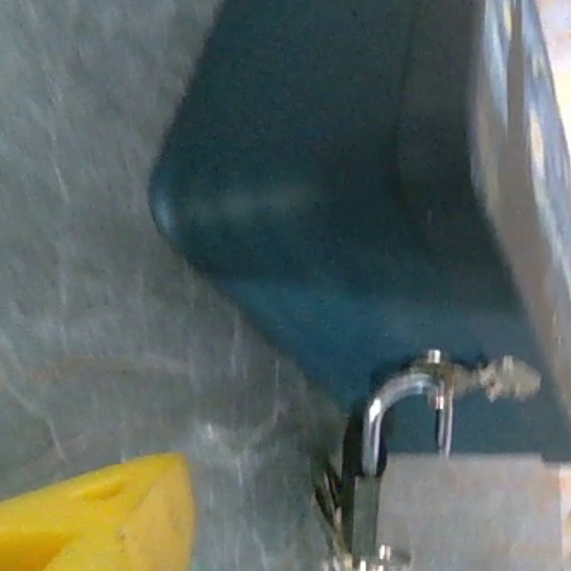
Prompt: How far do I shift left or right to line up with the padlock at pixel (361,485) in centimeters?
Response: Around 1.0cm left.

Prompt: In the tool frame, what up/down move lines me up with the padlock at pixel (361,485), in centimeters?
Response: The gripper should go 7.5cm down.

